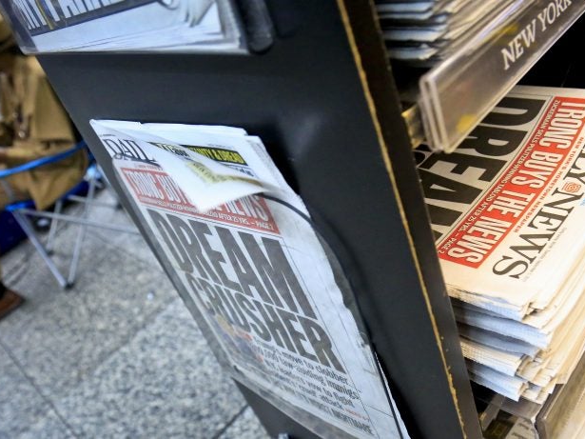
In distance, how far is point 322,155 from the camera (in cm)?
37

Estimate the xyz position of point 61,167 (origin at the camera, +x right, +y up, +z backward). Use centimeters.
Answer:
(-100, 23, -202)

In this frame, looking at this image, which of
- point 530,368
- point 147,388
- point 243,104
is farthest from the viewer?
point 147,388

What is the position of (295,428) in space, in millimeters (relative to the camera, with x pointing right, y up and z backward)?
(5, -402, -918)

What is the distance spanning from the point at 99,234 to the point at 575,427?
2.27 meters

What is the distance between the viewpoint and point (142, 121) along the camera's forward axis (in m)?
0.52

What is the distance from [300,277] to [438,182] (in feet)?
0.85

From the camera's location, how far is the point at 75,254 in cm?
218

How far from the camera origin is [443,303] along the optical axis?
42 cm

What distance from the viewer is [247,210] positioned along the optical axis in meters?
0.47

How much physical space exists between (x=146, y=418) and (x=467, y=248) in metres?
1.24

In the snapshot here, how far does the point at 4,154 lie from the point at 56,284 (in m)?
0.65

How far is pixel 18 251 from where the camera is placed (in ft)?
8.59

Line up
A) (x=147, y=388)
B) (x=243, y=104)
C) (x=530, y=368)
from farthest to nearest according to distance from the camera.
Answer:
(x=147, y=388) → (x=530, y=368) → (x=243, y=104)

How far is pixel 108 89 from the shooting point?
1.74 feet

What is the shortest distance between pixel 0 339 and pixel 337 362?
2.01 metres

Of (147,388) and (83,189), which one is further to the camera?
(83,189)

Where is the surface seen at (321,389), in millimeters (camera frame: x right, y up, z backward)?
(40, -234, -656)

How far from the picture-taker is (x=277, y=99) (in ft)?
1.19

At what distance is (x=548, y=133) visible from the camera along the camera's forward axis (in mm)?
640

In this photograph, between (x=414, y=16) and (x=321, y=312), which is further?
(x=321, y=312)

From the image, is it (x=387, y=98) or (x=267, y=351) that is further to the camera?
(x=267, y=351)

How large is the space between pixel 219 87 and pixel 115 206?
2.31m
